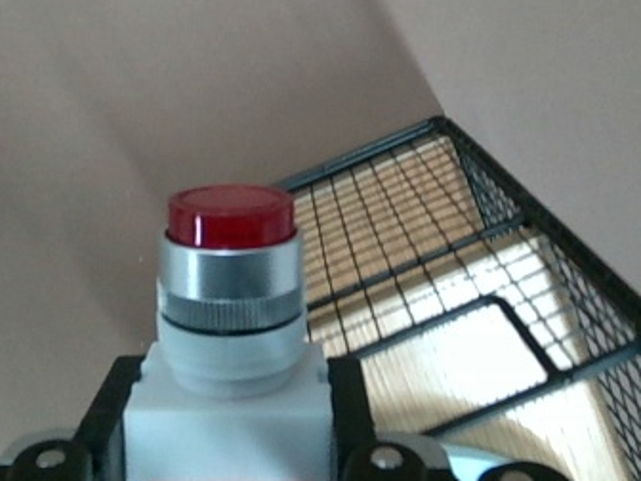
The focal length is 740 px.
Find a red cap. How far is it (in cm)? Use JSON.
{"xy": [214, 214], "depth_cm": 12.9}
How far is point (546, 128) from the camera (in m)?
0.440
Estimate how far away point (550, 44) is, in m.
0.426
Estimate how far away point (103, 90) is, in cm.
42.7
